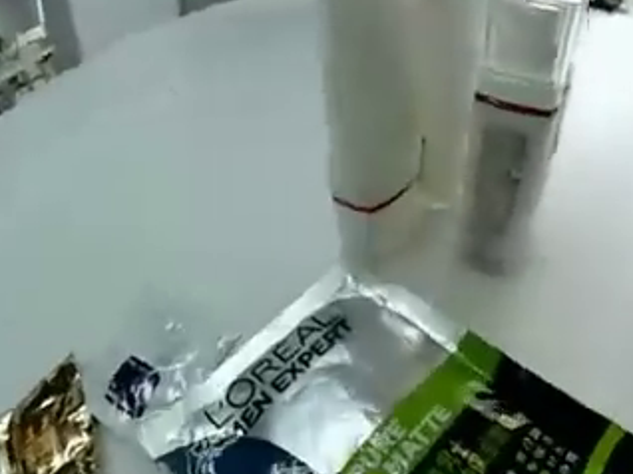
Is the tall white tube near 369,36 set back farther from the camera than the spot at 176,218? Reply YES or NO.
NO.
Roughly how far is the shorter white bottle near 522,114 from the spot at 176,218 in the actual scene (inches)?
About 7.6 inches.
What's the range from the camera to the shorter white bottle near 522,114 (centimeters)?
About 12.2 centimeters.
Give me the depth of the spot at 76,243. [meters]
About 0.247 meters.
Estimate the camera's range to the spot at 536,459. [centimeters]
About 11.1 centimeters.
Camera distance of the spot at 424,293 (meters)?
About 0.173 meters.
